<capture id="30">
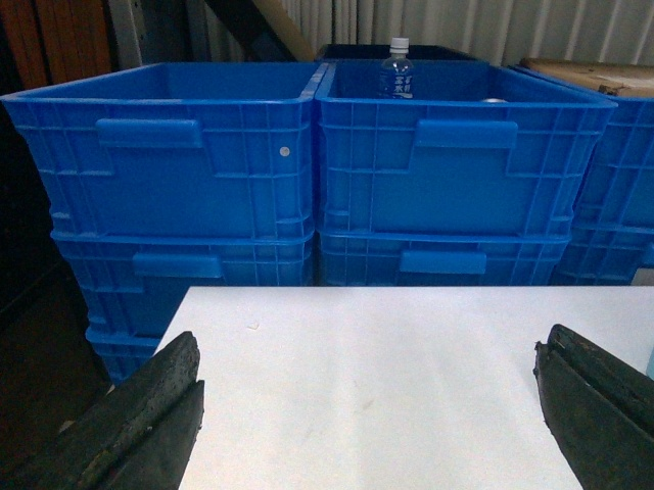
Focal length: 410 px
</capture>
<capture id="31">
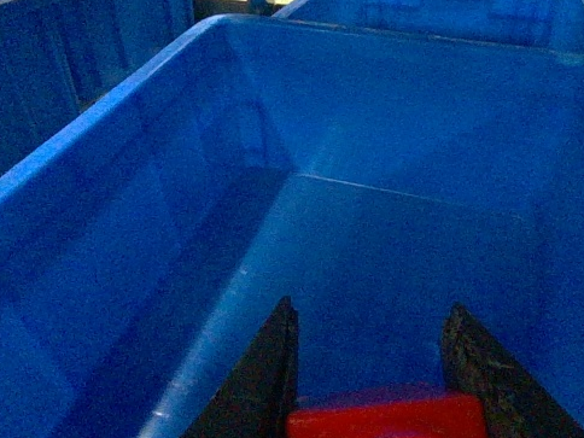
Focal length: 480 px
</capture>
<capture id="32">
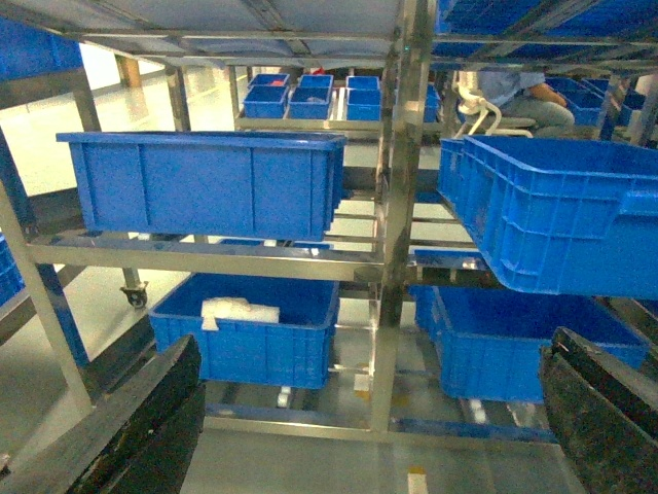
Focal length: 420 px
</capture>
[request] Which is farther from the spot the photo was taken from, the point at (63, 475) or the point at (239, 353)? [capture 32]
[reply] point at (239, 353)
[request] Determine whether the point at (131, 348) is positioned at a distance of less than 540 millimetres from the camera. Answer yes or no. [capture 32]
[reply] No.
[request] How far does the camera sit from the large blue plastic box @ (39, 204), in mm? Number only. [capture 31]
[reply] 269
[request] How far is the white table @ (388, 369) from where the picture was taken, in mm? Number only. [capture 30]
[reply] 389
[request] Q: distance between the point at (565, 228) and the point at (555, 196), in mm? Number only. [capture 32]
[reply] 43
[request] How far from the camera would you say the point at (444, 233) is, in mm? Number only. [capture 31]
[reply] 439
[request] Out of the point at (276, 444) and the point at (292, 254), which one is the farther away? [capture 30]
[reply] point at (292, 254)
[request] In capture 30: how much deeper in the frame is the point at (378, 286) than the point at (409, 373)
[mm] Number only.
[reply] 152
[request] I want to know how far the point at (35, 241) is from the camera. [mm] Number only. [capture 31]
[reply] 272
